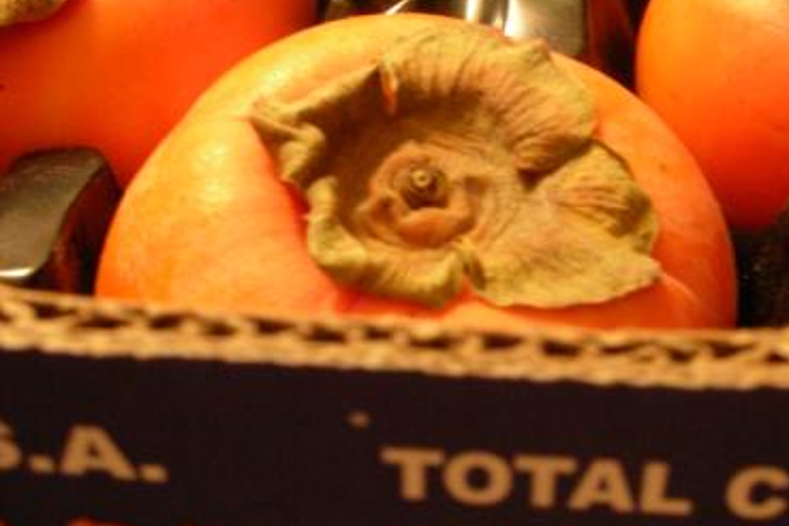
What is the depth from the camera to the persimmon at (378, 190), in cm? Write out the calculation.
Edges: (111, 218), (732, 246)
Physical span across the line of sight ≈ 7.8 cm
Span in the image = √((732 − 111)² + (246 − 218)²) = 622 px
Focal length ≈ 1380 px
Distance from the camera = focal length × physical span / span in the image = 1380 × 7.8 / 622 = 17.3 cm
